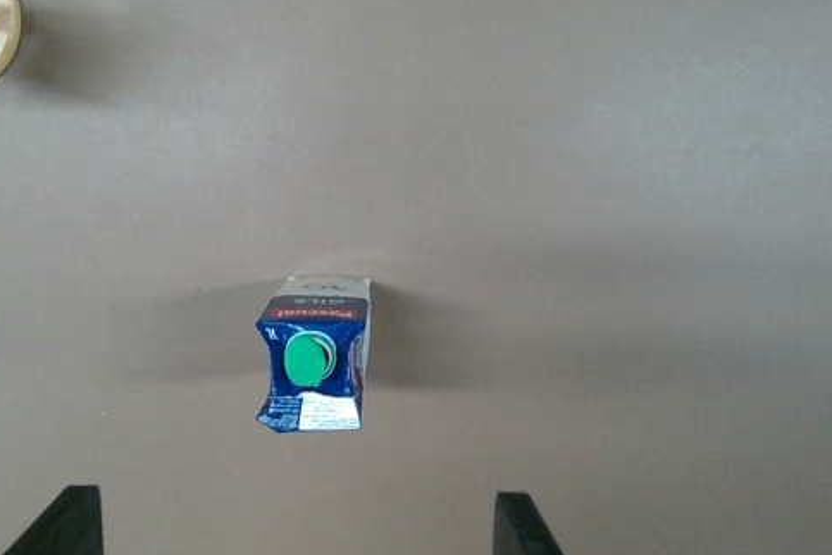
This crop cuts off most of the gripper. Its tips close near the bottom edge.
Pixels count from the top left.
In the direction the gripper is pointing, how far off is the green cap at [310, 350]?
about 25.3 centimetres
